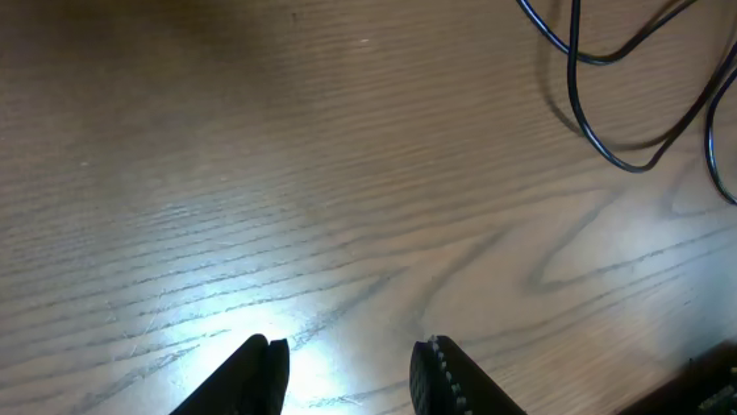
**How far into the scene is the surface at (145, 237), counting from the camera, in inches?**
roughly 7.6 in

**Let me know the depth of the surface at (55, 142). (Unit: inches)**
roughly 6.8 in

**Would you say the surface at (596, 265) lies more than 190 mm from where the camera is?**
yes

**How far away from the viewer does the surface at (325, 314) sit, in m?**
roughly 0.236 m

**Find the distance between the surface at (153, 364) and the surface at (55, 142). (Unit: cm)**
roughly 11.0 cm

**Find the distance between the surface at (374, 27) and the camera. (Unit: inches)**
roughly 8.8 in

